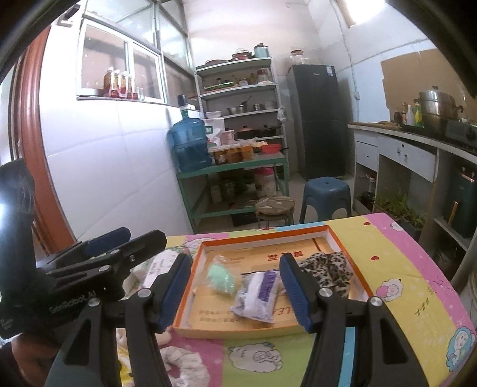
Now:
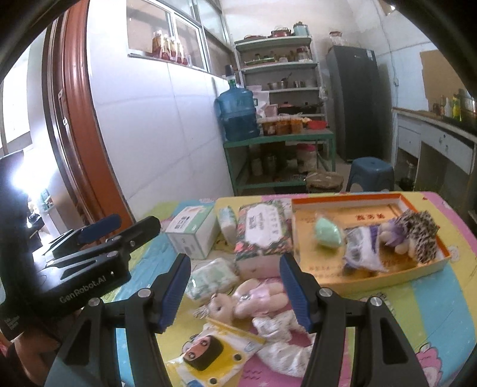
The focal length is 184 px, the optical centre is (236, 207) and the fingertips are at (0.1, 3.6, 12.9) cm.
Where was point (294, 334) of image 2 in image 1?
[172, 366]
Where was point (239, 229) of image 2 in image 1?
[144, 274]
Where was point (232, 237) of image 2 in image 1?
[141, 280]
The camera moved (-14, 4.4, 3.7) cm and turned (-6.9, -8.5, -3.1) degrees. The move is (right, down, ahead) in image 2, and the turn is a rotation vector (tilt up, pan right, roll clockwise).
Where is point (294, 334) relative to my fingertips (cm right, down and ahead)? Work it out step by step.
Same point in image 1: (172, 366)
Lens distortion: too large to triangulate
Depth by eye ≈ 17.5 cm
Right of the camera ≈ 7.1 cm
Down from the camera ≈ 15.3 cm
From the fingertips = (right, down, depth) - fingertips = (7.1, 15.3, 17.5) - (0.1, 3.6, 12.9) = (7.0, 11.7, 4.6) cm
Between the fingers? no
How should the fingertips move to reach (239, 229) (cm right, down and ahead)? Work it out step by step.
Same point in image 1: (144, 274)
Lens distortion: too large to triangulate
Depth by eye ≈ 30.2 cm
Right of the camera = (x - centre x) * depth / focal length = (239 - 236) * 30.2 / 184 = 0.5 cm
Down from the camera = (y - centre y) * depth / focal length = (229 - 207) * 30.2 / 184 = 3.6 cm
From the fingertips = (right, down, depth) - fingertips = (0.5, 3.6, 30.2) - (0.1, 3.6, 12.9) = (0.4, 0.0, 17.3) cm
Between the fingers? no
